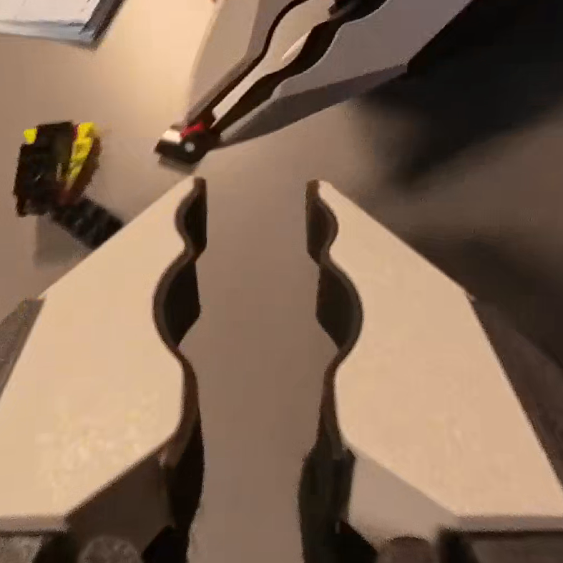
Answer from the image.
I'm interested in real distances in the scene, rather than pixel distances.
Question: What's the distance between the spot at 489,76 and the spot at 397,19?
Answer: Straight line: 9.8 cm.

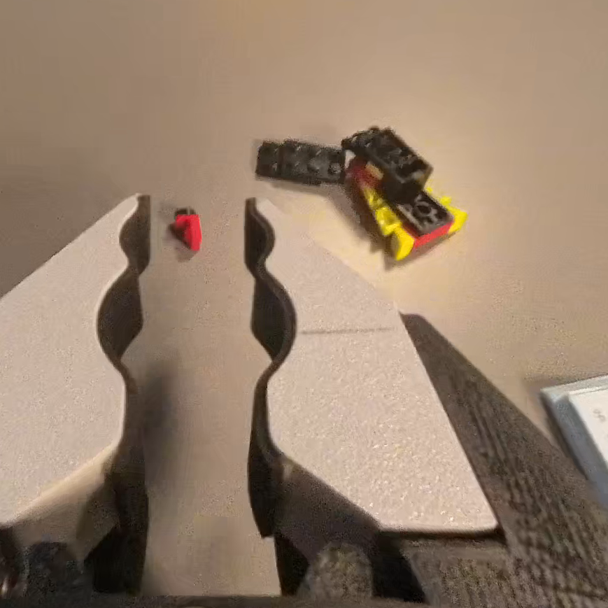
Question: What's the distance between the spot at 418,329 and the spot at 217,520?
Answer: Straight line: 8.9 cm.

